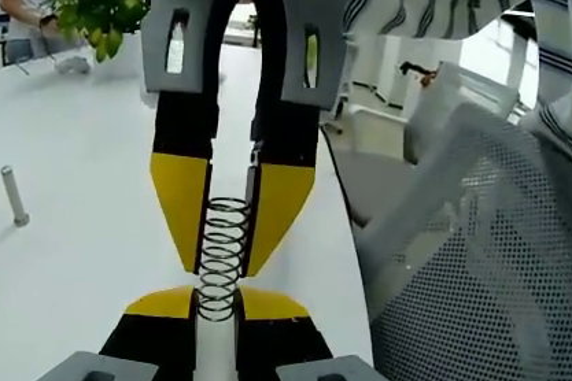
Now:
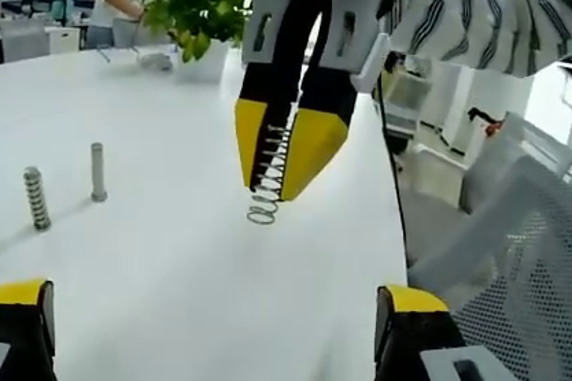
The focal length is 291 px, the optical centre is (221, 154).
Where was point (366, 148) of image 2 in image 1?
hidden
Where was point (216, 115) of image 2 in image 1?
[131, 115]
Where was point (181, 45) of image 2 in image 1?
[93, 45]
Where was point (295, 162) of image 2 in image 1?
moved
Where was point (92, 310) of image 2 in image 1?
[30, 342]
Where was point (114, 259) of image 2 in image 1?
[42, 285]
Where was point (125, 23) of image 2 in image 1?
[37, 32]
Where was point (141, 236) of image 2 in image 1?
[65, 255]
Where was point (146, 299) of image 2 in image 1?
[78, 322]
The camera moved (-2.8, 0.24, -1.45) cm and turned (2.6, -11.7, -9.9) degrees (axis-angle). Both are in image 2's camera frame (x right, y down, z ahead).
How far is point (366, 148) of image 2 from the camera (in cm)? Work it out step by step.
In image 1: hidden, so can't triangulate
Depth: about 53.6 cm
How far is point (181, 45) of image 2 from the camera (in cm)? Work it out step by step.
In image 1: (93, 45)
Lens distortion: too large to triangulate
Depth: about 70.8 cm
